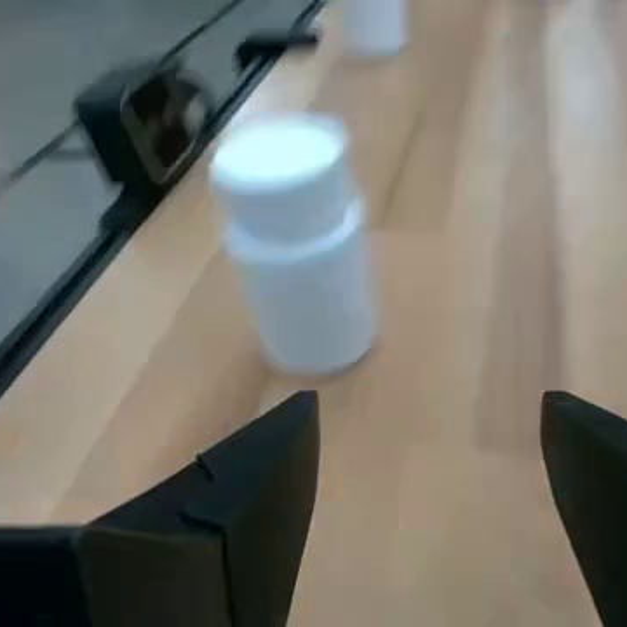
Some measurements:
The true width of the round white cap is 3.5 centimeters.
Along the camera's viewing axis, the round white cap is 13.9 centimeters out.
